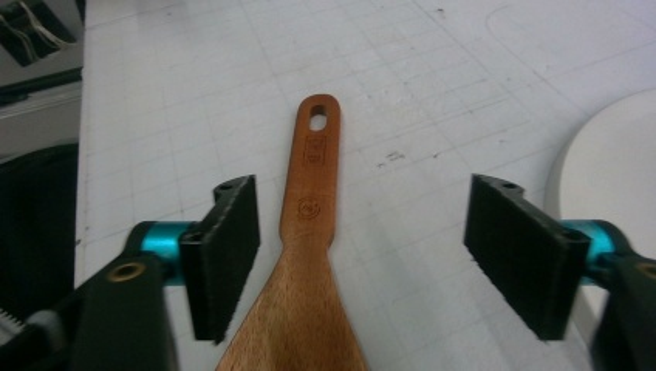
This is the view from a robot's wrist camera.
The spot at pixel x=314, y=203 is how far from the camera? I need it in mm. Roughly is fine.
About 155mm.
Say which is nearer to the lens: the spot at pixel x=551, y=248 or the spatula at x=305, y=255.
It's the spot at pixel x=551, y=248.
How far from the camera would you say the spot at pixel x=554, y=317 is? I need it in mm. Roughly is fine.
About 71mm.
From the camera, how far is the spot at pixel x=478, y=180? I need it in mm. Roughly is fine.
The camera is 95mm from the spot at pixel x=478, y=180.
